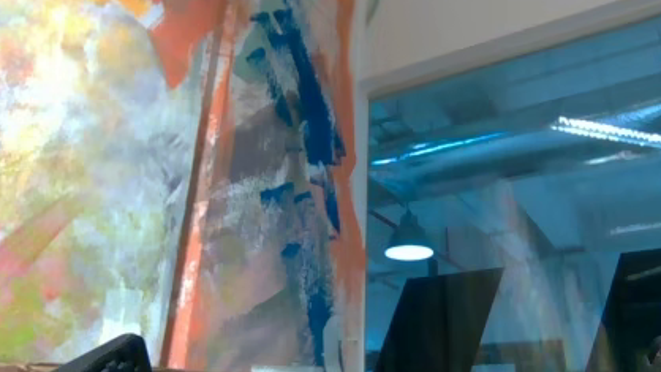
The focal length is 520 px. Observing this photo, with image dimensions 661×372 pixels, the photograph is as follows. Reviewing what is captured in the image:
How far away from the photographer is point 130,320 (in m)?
0.629

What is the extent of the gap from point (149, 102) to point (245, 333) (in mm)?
351

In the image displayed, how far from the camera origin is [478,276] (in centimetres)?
97.8

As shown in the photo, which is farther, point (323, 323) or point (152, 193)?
point (323, 323)

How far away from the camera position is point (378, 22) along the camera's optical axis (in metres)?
1.287

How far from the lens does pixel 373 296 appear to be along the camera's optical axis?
1.059 meters

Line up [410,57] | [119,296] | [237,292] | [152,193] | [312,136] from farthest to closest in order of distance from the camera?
[410,57], [312,136], [237,292], [152,193], [119,296]

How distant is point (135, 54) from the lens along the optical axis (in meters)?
0.695

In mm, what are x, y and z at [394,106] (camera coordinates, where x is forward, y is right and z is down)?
(1295, 165, -200)

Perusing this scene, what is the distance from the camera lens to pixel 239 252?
790 millimetres

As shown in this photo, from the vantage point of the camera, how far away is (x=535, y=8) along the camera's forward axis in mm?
1087

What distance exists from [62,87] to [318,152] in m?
0.490

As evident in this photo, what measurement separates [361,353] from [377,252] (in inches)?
8.61

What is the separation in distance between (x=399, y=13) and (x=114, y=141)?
0.841m

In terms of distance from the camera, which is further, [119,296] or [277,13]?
[277,13]

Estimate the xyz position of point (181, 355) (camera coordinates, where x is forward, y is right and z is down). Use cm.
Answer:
(67.7, -18.7, 21.5)

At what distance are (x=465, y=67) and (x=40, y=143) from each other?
0.888 metres

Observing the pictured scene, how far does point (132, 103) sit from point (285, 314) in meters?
0.397

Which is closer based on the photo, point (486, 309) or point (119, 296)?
point (119, 296)

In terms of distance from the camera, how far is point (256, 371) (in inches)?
30.52

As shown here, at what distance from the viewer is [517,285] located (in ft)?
3.088

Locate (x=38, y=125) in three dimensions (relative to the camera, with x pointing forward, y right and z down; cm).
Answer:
(58.2, -30.8, -6.4)

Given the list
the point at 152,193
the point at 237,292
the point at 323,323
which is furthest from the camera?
the point at 323,323
